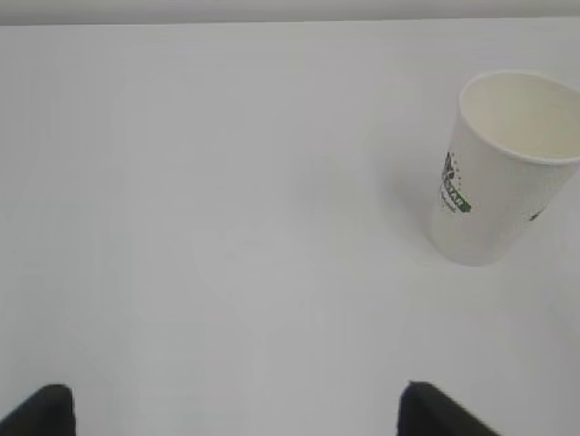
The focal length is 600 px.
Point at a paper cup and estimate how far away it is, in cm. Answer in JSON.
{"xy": [510, 167], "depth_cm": 35.6}
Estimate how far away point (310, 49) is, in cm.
60.2
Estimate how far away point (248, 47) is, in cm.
60.2
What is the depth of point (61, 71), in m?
0.569
